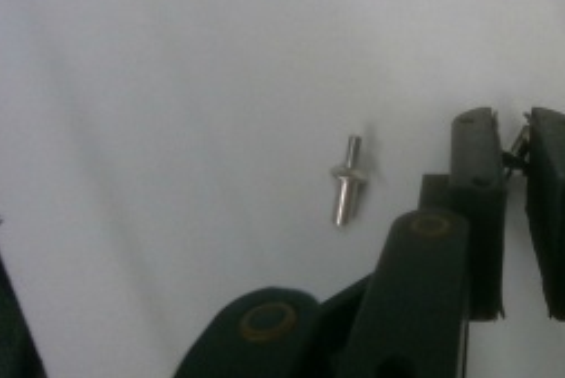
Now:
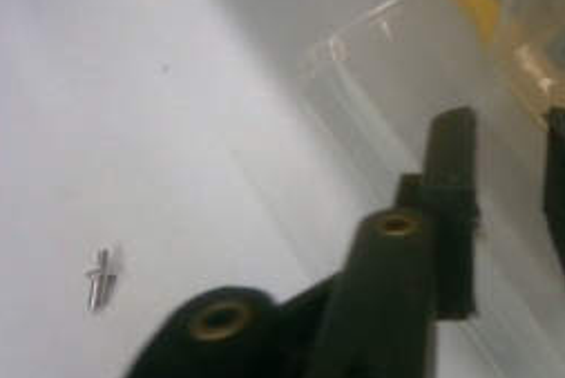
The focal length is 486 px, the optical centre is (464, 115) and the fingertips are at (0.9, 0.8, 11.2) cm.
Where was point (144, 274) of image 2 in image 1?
[401, 178]
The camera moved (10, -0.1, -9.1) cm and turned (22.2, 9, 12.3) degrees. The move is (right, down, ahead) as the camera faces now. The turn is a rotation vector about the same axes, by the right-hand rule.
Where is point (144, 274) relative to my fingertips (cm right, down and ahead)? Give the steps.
Same point in image 1: (401, 178)
Lens distortion: small
With the camera's turn undone = (401, 178) rotated by (-22.2, -9, -12.3) degrees = (346, 421)
Disparity in x = 346 - 144 = 202 px
Pixels from centre = 346 - 464 = -118 px
Depth = (focal length · move right - pixels from centre · move ahead) / disparity = (486 · 10 - (-118) · (-9.1)) / 202 = (4860 - 1073.8) / 202 = 3786.2 / 202 = 18.7 cm
Right of the camera = (x - centre x) · depth / focal length = (144 - 464) · 18.7 / 486 = -12.3 cm
Down from the camera = (y - centre y) · depth / focal length = (274 - 115) · 18.7 / 486 = 6.1 cm
Offset = (right, down, depth) - fingertips = (-12.3, 6.1, 18.7) - (0.9, 0.8, 11.2) = (-13.2, 5.3, 7.5) cm
Is that point where the fingertips would close? no
